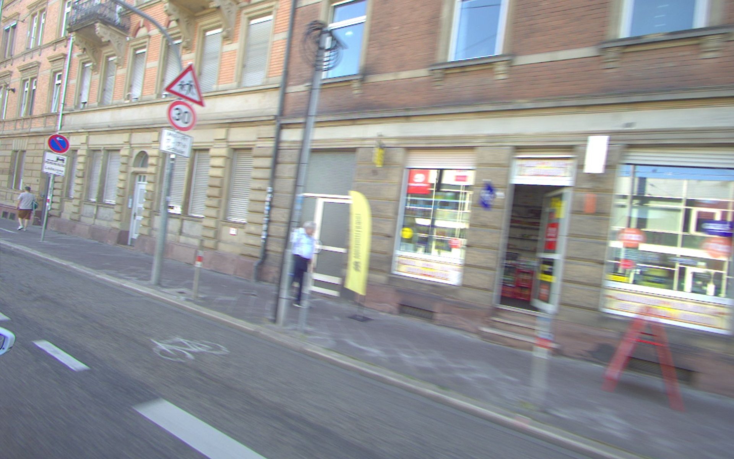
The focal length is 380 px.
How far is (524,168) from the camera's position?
22.6ft

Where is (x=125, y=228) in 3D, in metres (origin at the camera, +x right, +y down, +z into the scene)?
(-8.68, -0.38, 13.50)

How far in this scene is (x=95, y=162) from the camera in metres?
15.2

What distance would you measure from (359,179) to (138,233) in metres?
9.15

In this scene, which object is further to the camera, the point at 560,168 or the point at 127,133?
the point at 127,133

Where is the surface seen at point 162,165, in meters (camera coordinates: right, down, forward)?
(-6.85, -2.38, 12.54)

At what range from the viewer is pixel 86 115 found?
1539cm

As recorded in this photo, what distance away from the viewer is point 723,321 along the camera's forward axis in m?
5.32

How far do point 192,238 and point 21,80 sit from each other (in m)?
17.0

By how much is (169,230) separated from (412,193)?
8320 millimetres

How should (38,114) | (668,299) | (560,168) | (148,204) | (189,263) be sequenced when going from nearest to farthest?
(668,299)
(560,168)
(189,263)
(148,204)
(38,114)

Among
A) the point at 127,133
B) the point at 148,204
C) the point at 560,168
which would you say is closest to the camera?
the point at 560,168

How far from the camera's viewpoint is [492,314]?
21.9 feet

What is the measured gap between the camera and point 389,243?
307 inches

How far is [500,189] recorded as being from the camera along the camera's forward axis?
6.73 m

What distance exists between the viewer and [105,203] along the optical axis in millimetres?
14617

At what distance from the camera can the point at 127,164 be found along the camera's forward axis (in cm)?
1339

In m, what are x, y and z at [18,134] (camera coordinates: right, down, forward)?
(-17.42, -5.02, 18.78)

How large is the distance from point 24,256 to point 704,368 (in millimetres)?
14250

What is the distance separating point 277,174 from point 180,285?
3391 millimetres

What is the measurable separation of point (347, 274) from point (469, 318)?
2.78 metres

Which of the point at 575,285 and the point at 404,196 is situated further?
the point at 404,196

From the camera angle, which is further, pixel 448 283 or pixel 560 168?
pixel 448 283
